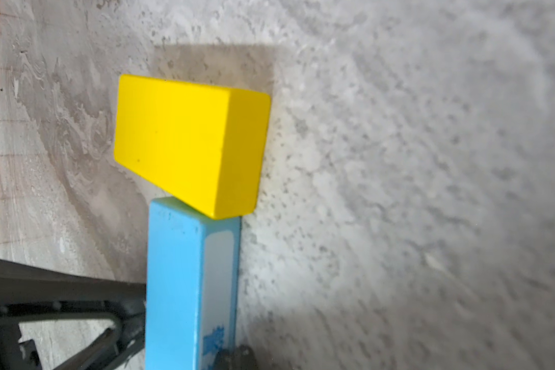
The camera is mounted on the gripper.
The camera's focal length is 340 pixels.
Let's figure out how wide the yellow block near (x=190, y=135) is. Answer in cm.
2.8
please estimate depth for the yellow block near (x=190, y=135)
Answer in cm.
8.7
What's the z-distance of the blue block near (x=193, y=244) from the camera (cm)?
8.5
